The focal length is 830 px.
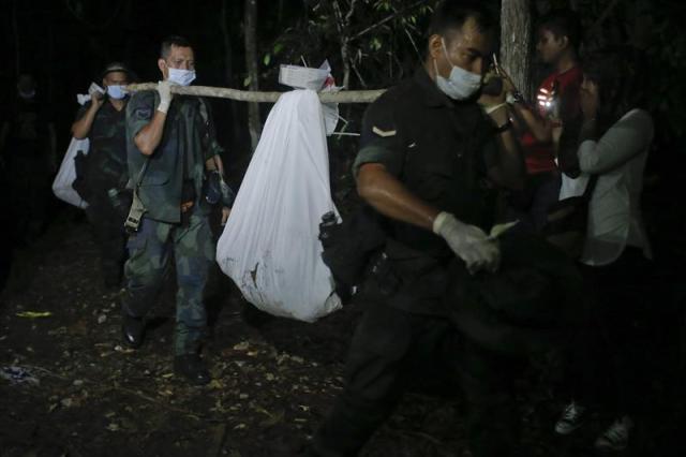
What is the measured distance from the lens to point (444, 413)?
4184 millimetres

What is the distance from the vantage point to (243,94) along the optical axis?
462cm

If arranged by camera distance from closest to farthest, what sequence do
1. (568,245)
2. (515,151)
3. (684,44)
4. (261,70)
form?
(515,151)
(568,245)
(684,44)
(261,70)

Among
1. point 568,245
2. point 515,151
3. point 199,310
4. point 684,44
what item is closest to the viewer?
point 515,151

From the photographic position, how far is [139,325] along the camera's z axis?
204 inches

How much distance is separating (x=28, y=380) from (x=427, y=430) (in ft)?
7.60

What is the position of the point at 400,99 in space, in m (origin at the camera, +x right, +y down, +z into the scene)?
(0.20, -0.45, 2.89)

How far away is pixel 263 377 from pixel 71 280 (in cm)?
276

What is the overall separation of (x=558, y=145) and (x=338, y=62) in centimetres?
398

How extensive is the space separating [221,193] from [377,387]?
2.30 metres

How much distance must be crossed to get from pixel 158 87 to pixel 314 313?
1.63 metres

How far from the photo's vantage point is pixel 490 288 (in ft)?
8.73

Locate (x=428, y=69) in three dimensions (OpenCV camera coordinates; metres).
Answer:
(0.30, -0.56, 2.93)

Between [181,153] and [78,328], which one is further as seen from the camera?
[78,328]

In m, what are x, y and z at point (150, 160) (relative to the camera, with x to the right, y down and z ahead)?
(-1.09, -0.38, 4.71)

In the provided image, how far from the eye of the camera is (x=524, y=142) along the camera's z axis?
13.4ft

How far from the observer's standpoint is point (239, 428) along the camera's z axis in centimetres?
411

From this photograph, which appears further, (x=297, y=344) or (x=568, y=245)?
(x=297, y=344)

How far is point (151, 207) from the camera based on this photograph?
184 inches

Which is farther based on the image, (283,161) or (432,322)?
(283,161)

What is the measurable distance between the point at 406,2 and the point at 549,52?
2.86m

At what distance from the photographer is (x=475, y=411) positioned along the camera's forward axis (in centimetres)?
295

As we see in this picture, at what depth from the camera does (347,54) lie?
6855mm
